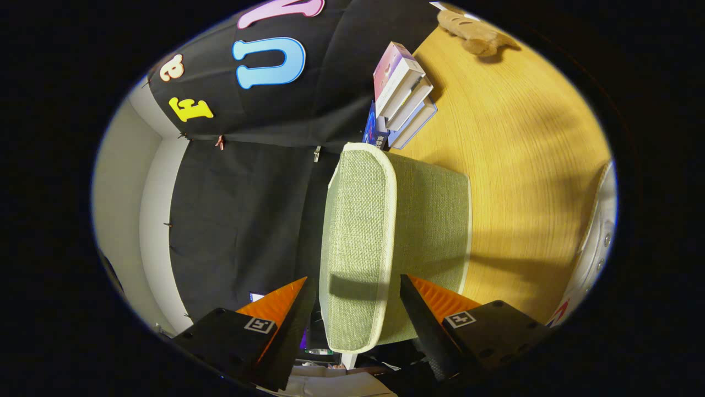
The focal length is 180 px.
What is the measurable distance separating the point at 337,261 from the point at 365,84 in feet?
2.438

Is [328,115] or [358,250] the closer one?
[358,250]

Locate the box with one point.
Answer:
(396, 220)

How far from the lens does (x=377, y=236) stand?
14.5cm

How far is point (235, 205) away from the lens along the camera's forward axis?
0.959 m

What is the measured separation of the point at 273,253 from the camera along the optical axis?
95.0 centimetres

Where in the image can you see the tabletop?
(523, 165)

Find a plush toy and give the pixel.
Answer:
(473, 30)

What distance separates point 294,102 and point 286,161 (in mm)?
433

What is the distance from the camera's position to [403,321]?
0.564ft

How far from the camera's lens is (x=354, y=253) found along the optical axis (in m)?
0.146

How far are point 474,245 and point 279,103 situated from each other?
95.9 cm

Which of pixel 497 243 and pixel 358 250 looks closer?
pixel 358 250

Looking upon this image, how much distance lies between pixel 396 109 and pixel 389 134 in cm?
10.7

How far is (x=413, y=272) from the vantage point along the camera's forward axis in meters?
0.182

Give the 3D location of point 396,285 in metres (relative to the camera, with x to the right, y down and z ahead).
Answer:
(0.042, 0.099, 0.173)

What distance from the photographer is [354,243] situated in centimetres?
14.7

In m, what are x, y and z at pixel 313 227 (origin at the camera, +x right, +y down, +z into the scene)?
(-0.249, 0.144, 0.989)

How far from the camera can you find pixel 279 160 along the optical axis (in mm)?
1011

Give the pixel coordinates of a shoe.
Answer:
[597, 242]
